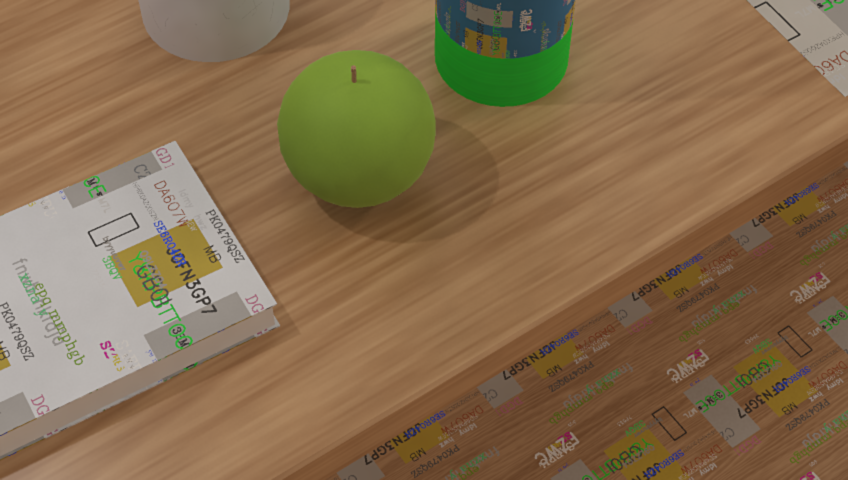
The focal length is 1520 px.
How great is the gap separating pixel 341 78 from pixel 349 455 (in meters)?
0.185

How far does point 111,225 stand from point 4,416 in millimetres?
115

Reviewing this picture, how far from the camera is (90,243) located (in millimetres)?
762

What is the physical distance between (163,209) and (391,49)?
6.80 inches

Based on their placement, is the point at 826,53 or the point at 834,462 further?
the point at 834,462

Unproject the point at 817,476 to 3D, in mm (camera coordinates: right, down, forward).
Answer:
(362, 218, 1401)

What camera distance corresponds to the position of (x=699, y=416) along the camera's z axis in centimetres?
143.6

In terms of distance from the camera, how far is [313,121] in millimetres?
749

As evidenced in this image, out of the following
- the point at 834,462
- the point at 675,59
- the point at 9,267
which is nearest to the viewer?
the point at 9,267

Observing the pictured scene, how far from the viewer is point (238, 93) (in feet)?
2.774

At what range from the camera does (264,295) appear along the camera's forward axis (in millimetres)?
744

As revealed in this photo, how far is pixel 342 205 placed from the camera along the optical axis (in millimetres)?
780

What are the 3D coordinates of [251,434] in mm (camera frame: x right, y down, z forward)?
(-82, 93, 724)

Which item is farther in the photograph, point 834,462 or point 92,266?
point 834,462

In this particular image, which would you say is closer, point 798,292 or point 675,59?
point 675,59

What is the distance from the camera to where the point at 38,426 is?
28.13 inches

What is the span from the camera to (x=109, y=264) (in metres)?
0.755

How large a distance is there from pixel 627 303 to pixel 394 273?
2.504 ft

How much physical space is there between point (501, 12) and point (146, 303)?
0.232 m

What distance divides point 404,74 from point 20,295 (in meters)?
0.219

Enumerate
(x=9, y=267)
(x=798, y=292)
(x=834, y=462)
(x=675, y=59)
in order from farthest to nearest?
(x=798, y=292)
(x=834, y=462)
(x=675, y=59)
(x=9, y=267)

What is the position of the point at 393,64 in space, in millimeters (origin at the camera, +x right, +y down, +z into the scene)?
(-15, -89, 768)

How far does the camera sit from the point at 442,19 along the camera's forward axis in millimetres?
814
